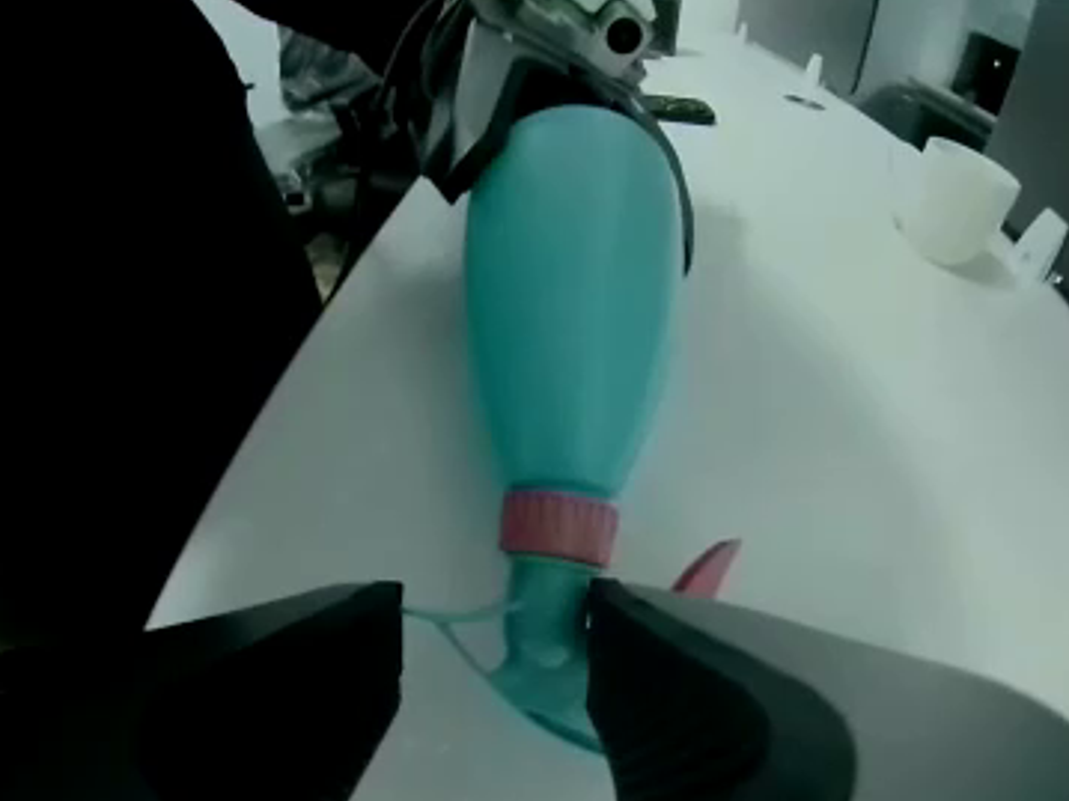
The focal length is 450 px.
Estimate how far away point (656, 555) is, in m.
0.15
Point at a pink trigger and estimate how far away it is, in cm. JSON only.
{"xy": [710, 570], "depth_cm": 14.0}
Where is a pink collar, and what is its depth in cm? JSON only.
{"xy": [561, 522], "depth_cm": 10.3}
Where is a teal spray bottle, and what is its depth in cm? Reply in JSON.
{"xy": [573, 296], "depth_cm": 11.8}
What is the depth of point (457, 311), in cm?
24.3
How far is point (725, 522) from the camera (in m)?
0.15
